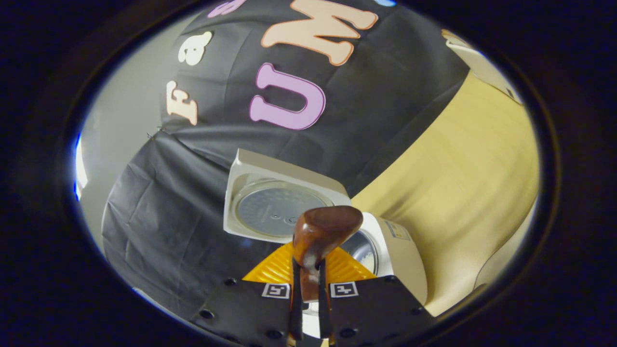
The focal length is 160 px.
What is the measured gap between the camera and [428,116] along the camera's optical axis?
0.433 meters

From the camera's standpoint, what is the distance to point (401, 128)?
0.513 m

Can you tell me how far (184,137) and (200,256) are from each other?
806 mm

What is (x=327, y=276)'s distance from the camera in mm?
80

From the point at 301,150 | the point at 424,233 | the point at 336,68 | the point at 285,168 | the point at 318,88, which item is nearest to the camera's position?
the point at 285,168

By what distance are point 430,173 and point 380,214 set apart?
219mm

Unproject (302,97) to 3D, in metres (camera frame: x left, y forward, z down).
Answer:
(0.022, 0.507, -0.339)

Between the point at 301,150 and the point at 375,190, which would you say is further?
the point at 301,150

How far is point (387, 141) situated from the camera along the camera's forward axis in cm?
57.1

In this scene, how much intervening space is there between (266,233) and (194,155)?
30.63 inches

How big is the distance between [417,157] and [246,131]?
72.3 cm

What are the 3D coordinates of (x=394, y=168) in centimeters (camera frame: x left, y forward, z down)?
(-30.8, 49.7, -3.5)

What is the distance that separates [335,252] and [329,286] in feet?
0.160

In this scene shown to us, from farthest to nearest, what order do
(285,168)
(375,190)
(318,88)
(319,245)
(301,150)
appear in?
(301,150) → (375,190) → (318,88) → (285,168) → (319,245)

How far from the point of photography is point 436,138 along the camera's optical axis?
0.335 m

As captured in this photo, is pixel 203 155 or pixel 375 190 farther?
pixel 203 155

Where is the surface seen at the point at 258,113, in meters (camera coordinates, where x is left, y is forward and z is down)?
(0.213, 0.589, -0.310)

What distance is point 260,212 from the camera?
25.5 cm

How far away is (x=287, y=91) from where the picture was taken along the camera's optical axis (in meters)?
0.496

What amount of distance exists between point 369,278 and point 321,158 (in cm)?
62.4

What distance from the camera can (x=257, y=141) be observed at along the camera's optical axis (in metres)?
0.699

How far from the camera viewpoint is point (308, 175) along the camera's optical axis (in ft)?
0.665

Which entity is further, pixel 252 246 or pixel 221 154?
pixel 221 154
